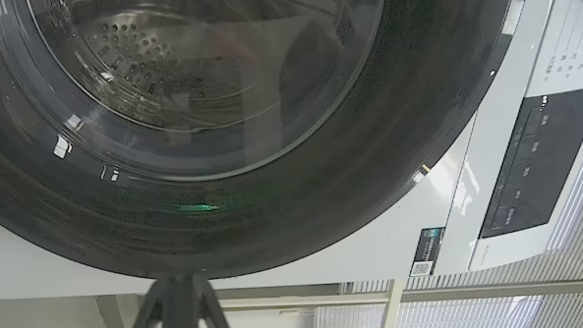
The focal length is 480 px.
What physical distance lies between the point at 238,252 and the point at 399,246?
5.80 inches

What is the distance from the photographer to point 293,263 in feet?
1.534

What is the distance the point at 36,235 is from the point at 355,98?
0.298 m

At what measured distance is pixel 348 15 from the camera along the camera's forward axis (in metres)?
0.396

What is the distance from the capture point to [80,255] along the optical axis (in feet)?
1.326

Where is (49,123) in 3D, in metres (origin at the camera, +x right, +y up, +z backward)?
(-0.206, 0.037, -0.389)

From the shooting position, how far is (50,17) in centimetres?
36.2

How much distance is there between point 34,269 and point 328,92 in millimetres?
317

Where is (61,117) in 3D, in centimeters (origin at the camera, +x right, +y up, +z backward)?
(-19.7, 4.3, -39.4)

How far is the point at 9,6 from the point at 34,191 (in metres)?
0.149

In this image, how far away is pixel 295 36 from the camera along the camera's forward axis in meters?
0.409

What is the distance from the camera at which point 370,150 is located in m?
0.421

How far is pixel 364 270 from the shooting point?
1.524ft

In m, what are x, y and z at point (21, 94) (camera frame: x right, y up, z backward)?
(-0.222, 0.060, -0.374)

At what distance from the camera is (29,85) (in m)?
0.374

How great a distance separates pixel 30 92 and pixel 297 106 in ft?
0.740

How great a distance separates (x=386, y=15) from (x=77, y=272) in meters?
0.345

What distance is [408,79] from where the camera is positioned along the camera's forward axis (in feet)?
1.301
